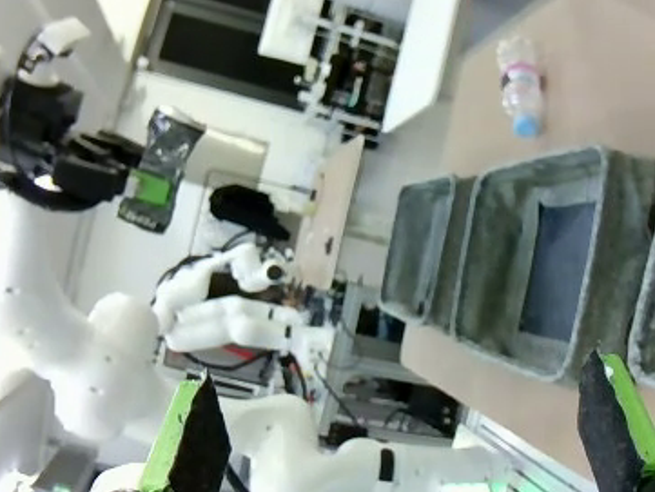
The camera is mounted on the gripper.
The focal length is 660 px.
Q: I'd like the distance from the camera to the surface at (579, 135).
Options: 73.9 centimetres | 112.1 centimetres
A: 73.9 centimetres
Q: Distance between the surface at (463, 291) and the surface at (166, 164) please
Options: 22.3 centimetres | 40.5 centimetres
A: 40.5 centimetres
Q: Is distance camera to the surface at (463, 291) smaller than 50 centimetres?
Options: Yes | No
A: No
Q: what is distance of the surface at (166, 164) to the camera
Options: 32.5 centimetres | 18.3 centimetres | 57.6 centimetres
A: 57.6 centimetres
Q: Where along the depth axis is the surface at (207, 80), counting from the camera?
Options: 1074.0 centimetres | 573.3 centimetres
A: 573.3 centimetres
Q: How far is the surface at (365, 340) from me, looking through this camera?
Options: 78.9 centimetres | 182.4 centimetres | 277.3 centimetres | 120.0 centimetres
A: 277.3 centimetres
